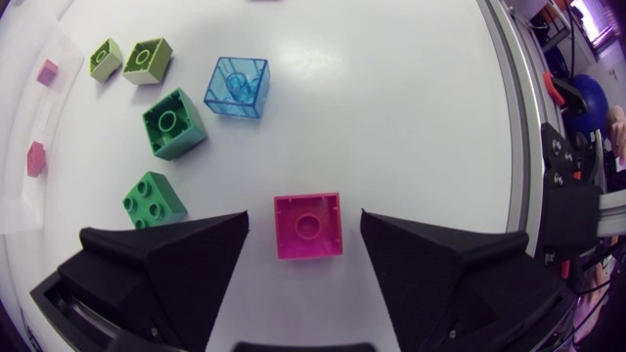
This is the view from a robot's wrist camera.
Along the viewing direction, how far away is the magenta brick located at 308,235 (millimetres)? Digits only. Answer: 105
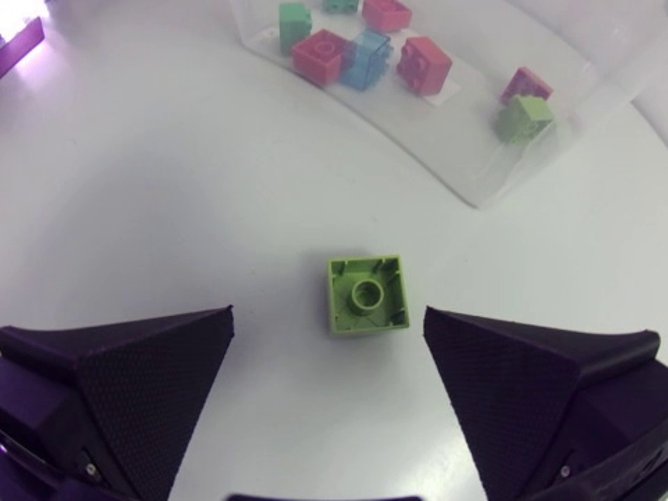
Along the viewing direction, how far away is the lime green duplo brick located at 366,294 (millimetres)? Digits only. Answer: 137
